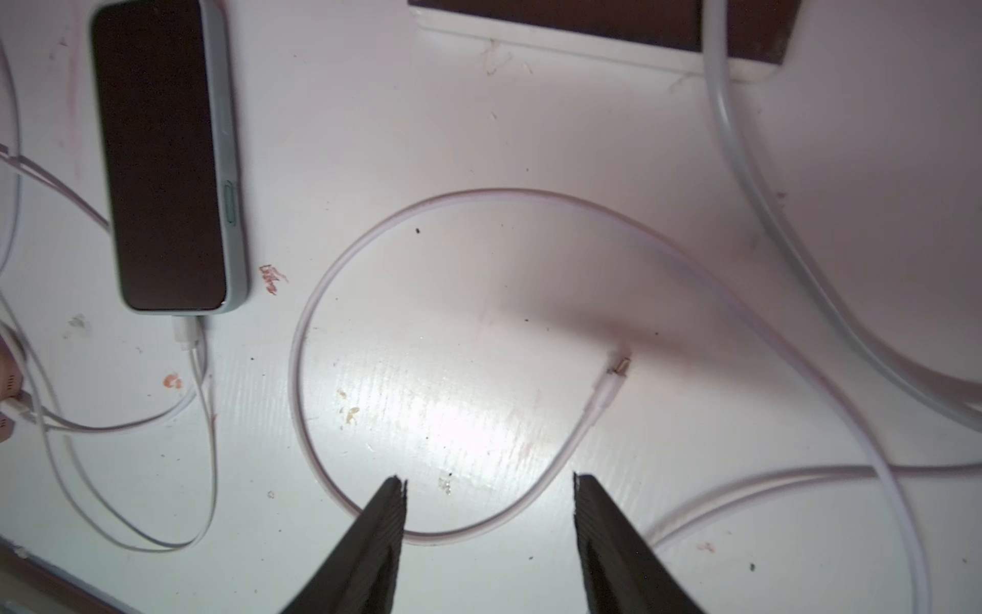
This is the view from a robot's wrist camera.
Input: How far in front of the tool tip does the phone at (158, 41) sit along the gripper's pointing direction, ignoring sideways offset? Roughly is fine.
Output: That'd be 142 millimetres.
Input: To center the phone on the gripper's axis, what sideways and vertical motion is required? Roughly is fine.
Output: Go 164 millimetres to the left and 119 millimetres up.
